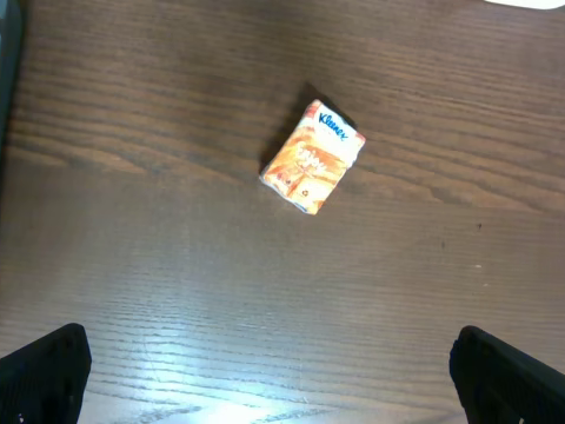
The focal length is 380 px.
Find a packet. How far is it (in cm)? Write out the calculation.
Pixel: (313, 160)
Opposite edges: (285, 198), (341, 119)
Span in pixels = sqrt((341 - 285)^2 + (198 - 119)^2) = 97 px
True span: about 7.4 cm
Depth = focal length * true span / span in pixels = 380 * 7.4 / 97 = 29.0 cm
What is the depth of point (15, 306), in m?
0.289
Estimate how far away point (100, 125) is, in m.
0.300
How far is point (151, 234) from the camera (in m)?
0.303
